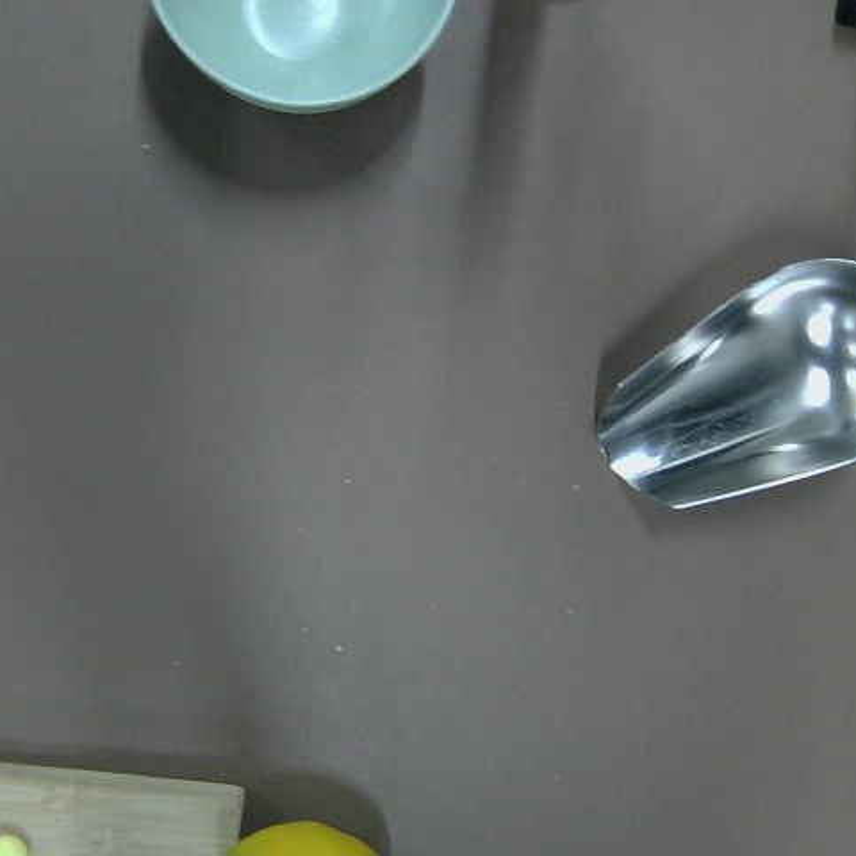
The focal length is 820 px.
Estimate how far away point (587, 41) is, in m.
0.41
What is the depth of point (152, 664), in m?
0.41
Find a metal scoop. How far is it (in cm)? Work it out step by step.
Location: (787, 384)
Opposite edges: (723, 305), (807, 474)
Apparent size = √((807 − 723)² + (474 − 305)²) = 189 px
Real size ≈ 9.3 cm
Distance from the camera = focal length × real size ÷ apparent size = 820 × 9.3 ÷ 189 = 40.3 cm
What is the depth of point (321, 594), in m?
0.41
